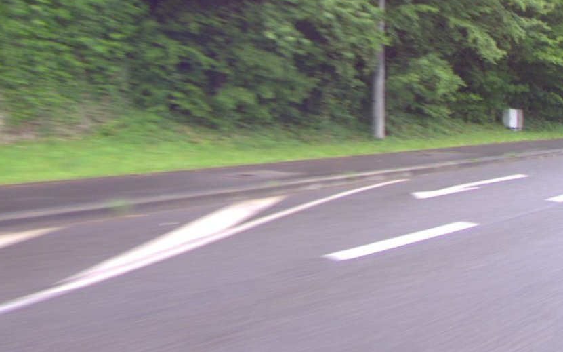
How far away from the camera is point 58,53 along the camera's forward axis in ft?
52.6

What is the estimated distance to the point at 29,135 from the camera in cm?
1570

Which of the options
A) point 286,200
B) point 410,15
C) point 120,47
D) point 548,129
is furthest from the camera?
point 548,129

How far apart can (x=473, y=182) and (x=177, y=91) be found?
8.00 metres

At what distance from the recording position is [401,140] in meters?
22.5

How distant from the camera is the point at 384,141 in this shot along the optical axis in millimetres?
21631

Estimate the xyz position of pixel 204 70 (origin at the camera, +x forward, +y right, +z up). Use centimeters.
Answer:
(1983, -227, 302)

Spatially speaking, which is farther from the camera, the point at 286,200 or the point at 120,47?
the point at 120,47

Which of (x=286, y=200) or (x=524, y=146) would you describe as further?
(x=524, y=146)

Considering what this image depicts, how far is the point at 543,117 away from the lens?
3638cm

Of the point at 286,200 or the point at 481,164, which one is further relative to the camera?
the point at 481,164

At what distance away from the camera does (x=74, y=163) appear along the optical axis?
1261 cm

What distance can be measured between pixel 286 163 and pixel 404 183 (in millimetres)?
2930

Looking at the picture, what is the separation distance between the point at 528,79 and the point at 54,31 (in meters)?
26.6

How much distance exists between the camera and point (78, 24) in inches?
643

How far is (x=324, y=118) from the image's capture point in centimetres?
2188

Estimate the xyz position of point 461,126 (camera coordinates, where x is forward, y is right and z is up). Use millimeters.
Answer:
(28139, 6990, 1961)

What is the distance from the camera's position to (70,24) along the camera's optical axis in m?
16.3

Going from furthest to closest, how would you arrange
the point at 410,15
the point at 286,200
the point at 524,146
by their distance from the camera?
1. the point at 410,15
2. the point at 524,146
3. the point at 286,200

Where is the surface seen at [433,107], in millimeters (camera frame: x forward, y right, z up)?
(27196, 5780, 2596)

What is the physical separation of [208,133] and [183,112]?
94 cm

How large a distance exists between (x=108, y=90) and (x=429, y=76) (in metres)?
15.0

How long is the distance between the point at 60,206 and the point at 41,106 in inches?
326
